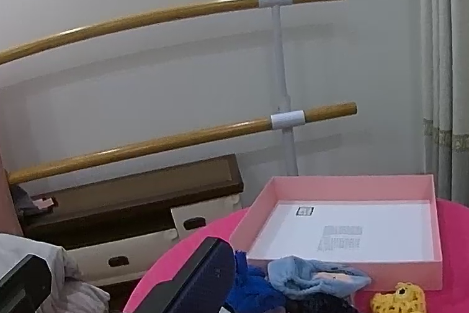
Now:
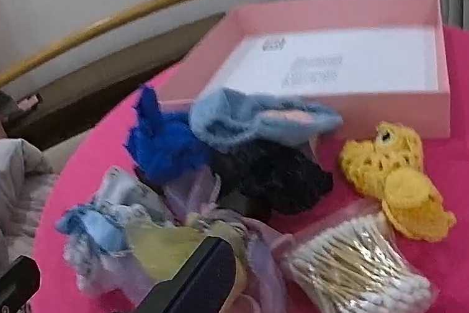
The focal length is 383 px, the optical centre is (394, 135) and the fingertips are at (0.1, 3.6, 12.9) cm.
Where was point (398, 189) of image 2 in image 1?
out of view
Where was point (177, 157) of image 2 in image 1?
[262, 300]
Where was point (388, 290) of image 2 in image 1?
out of view
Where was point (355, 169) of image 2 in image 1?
[383, 312]
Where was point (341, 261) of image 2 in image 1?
out of view
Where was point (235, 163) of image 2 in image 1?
[300, 305]
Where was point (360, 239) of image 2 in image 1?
out of view
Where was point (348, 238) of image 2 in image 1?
out of view
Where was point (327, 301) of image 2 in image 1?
out of view
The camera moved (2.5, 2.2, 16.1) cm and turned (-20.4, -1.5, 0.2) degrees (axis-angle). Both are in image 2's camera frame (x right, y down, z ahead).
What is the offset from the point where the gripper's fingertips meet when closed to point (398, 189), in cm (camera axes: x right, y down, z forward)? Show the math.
In image 1: out of view, so can't triangulate
Estimated depth ~ 23.3 cm
Right of the camera = (x - centre x) * depth / focal length = (398 - 394) * 23.3 / 383 = 0.2 cm
Down from the camera = (y - centre y) * depth / focal length = (189 - 135) * 23.3 / 383 = 3.3 cm
From the fingertips = (right, down, depth) - fingertips = (0.2, 3.3, 23.3) - (0.1, 3.6, 12.9) = (0.1, -0.3, 10.4) cm
Between the fingers? no
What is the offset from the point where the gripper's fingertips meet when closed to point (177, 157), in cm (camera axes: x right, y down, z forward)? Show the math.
In image 1: (262, 300)
Lens distortion: noticeable, but triangulation still works here
With the camera's turn undone = (262, 300) rotated by (20.4, 1.5, -0.2) degrees = (284, 154)
Disparity in x = 284 - 177 = 107 px
Pixels from centre = 284 - 394 = -110 px
Depth = (focal length * move right - pixels from centre * move ahead) / disparity = (383 * 2.5 - (-110) * 16.1) / 107 = (957.5 - (-1771)) / 107 = 2728.5 / 107 = 25.5 cm
Right of the camera ~ -16.4 cm
Down from the camera ~ 1.7 cm
From the fingertips = (right, down, depth) - fingertips = (-16.4, 1.7, 25.5) - (0.1, 3.6, 12.9) = (-16.5, -1.9, 12.6) cm
Between the fingers? no
